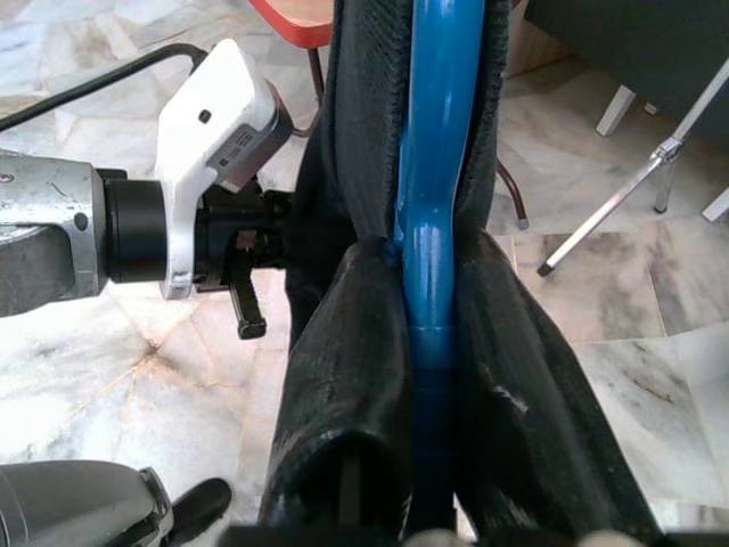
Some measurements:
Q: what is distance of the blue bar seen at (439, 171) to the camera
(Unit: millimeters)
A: The depth is 69 millimeters.
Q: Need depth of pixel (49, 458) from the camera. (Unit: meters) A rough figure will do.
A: About 0.83 meters from the camera.
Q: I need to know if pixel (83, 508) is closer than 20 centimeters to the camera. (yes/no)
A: No.
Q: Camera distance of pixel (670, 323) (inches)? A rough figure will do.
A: Looks like 42 inches.
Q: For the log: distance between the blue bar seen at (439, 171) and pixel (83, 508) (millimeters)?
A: About 424 millimeters, straight-line.
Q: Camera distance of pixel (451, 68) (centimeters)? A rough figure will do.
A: 6 centimeters from the camera.
